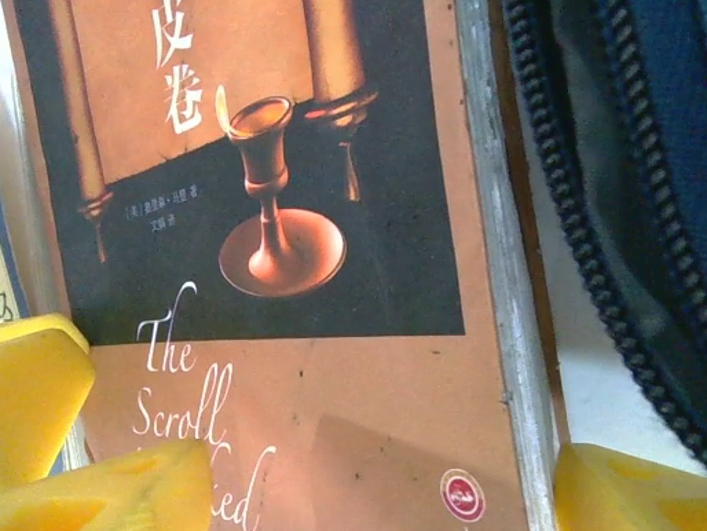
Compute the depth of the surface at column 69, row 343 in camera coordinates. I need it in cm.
15.5 cm
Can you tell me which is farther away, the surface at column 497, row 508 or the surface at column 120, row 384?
The surface at column 120, row 384
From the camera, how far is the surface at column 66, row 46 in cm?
15.2 cm
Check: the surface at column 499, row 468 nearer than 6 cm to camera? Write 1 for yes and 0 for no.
0
